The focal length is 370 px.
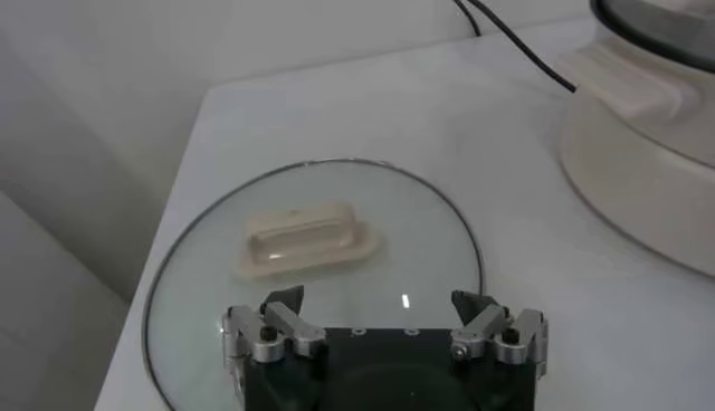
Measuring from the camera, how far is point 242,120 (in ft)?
1.624

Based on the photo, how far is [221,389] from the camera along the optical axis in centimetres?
24.4

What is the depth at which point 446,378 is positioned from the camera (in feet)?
0.428

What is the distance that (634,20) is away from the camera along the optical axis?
0.757 feet

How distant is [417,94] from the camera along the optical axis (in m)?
0.487

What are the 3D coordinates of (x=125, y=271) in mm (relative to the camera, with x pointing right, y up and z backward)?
(-492, -128, -775)

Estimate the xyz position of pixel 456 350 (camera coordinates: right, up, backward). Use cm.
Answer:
(3.8, -5.4, -14.3)

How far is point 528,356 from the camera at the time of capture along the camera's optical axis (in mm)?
144

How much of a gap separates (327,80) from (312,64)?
0.192 feet

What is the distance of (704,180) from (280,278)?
0.294 meters

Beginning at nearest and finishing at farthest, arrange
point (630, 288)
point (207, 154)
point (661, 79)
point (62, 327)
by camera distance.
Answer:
point (661, 79) < point (630, 288) < point (207, 154) < point (62, 327)

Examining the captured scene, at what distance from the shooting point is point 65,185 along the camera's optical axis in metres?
0.625

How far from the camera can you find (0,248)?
0.464 meters

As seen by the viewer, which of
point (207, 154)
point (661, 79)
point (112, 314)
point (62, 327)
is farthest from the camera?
point (112, 314)

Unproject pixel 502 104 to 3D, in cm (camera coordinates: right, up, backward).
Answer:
(17.6, 13.0, -44.7)

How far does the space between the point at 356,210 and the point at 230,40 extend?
357 millimetres

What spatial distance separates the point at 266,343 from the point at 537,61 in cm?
45.4

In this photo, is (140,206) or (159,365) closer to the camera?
(159,365)

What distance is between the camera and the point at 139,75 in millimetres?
537

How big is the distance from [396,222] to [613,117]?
18.1 centimetres

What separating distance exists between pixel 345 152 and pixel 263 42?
253mm

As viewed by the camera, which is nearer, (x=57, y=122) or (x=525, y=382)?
(x=525, y=382)
